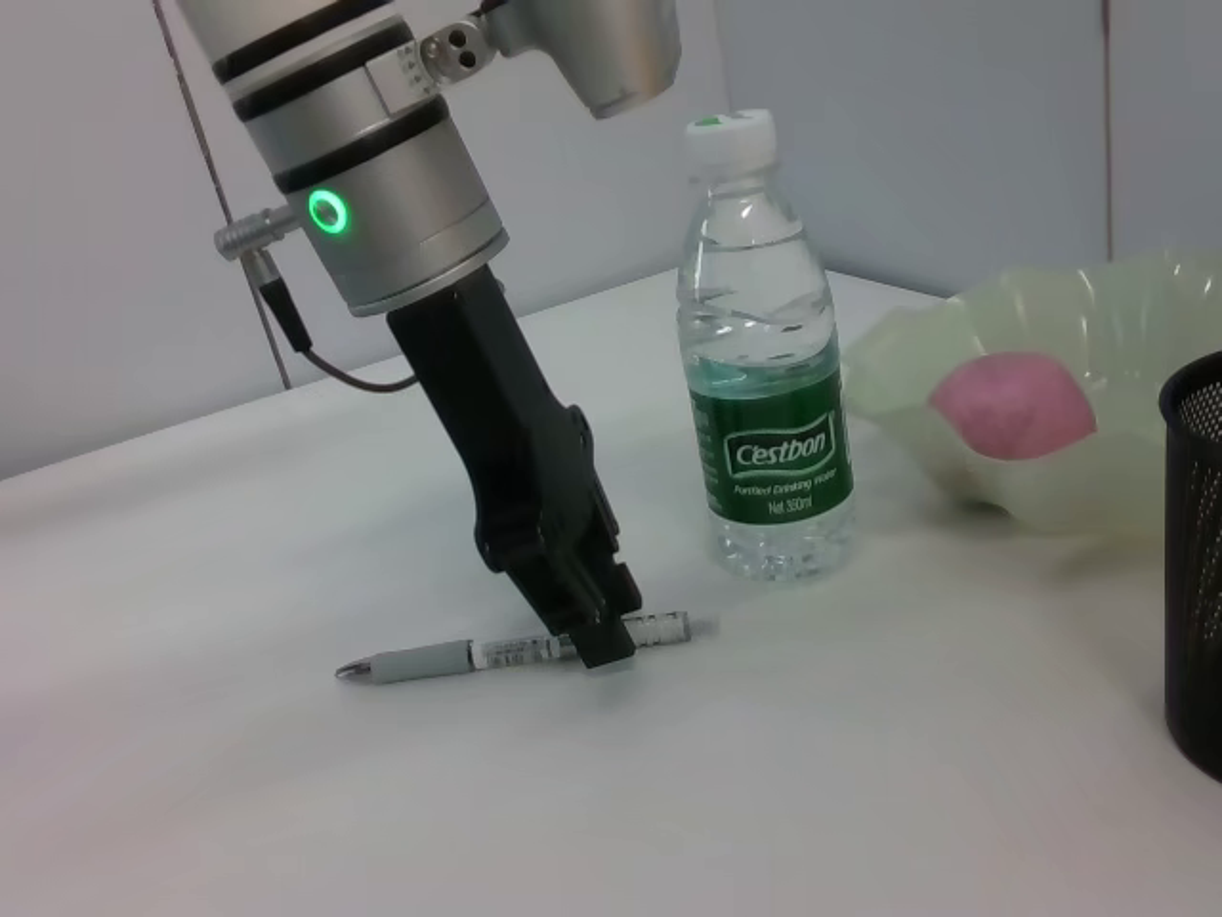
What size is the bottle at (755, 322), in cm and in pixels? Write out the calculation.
Real size ≈ 17.8 cm
Endpoints: (728, 115), (790, 577)
Size in the image = sqrt((790 - 728)^2 + (577 - 115)^2) = 466 px
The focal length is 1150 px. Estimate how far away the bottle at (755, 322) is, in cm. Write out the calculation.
Depth = focal length * real size / size in the image = 1150 * 17.8 / 466 = 43.9 cm
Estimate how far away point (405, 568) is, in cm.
53.9
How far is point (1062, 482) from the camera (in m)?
0.42
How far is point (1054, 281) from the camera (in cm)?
57.4
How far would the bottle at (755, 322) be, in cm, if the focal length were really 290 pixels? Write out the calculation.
Depth = focal length * real size / size in the image = 290 * 17.8 / 466 = 11.1 cm
